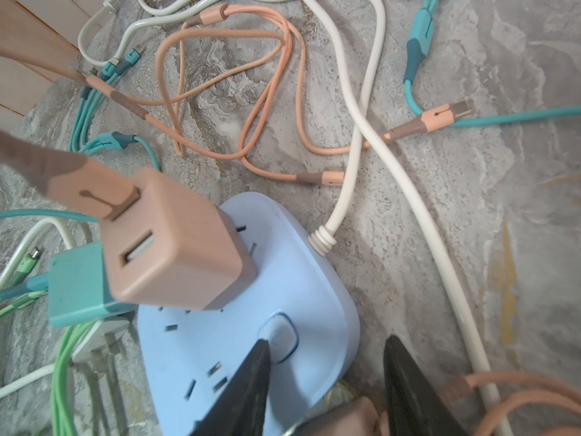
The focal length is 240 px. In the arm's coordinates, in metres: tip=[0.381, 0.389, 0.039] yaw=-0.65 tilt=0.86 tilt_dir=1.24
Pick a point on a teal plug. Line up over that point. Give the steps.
Teal plug: pixel (424, 26)
Where the gripper would land: (318, 352)
Gap right in the image: about 0.059 m
Gap up in the image: about 0.154 m
Image right, in the arm's axes = (cos(yaw), sin(yaw)) = (cos(-0.65), sin(-0.65)) = (0.796, -0.605)
Image up, in the arm's axes = (-sin(yaw), cos(yaw)) = (0.605, 0.796)
Move = gap right * image right + gap up * image up = 0.059 * (0.796, -0.605) + 0.154 * (0.605, 0.796) = (0.140, 0.087) m
Target = tip + move = (0.381, 0.389) + (0.140, 0.087) = (0.521, 0.476) m
Length of the move = sqrt(0.140^2 + 0.087^2) = 0.165 m
Lined up to begin with (within 0.02 m)? 0.165 >= 0.02, so no
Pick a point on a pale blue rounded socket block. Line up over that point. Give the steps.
Pale blue rounded socket block: pixel (296, 300)
Where the gripper would land: (318, 352)
Gap right in the image: about -0.009 m
Gap up in the image: about 0.018 m
Image right, in the arm's axes = (cos(yaw), sin(yaw)) = (cos(-0.65), sin(-0.65)) = (0.796, -0.605)
Image up, in the arm's axes = (-sin(yaw), cos(yaw)) = (0.605, 0.796)
Move = gap right * image right + gap up * image up = -0.009 * (0.796, -0.605) + 0.018 * (0.605, 0.796) = (0.004, 0.020) m
Target = tip + move = (0.381, 0.389) + (0.004, 0.020) = (0.385, 0.409) m
Length of the move = sqrt(0.004^2 + 0.020^2) = 0.02040 m
Lined up to begin with (within 0.02 m)? 0.02040 >= 0.02, so no
